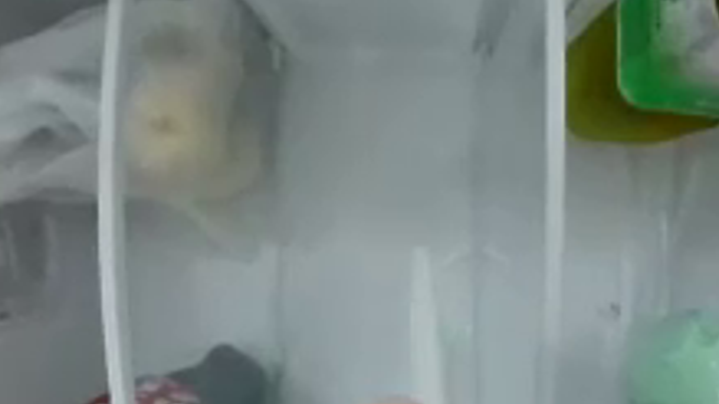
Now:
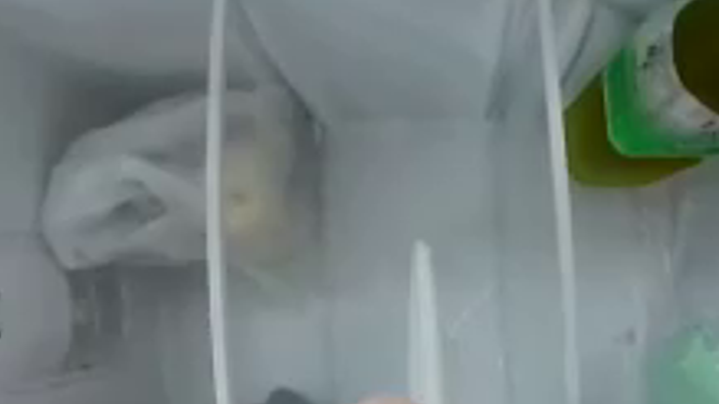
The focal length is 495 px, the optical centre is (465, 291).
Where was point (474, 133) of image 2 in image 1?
[458, 68]
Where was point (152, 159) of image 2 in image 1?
[69, 79]
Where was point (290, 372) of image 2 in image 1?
[235, 328]
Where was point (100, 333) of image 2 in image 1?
[19, 278]
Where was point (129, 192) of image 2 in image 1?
[44, 117]
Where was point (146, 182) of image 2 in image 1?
[61, 106]
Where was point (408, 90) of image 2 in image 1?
[383, 11]
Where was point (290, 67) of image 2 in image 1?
out of view
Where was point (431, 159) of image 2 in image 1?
[407, 94]
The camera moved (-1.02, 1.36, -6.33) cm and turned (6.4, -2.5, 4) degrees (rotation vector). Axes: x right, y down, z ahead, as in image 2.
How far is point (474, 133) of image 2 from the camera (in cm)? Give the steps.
In image 1: (458, 68)
Lens distortion: too large to triangulate
Estimated depth ≈ 56.1 cm
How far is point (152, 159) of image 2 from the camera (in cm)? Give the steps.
In image 1: (69, 79)
Lens distortion: too large to triangulate
Estimated depth ≈ 35.8 cm
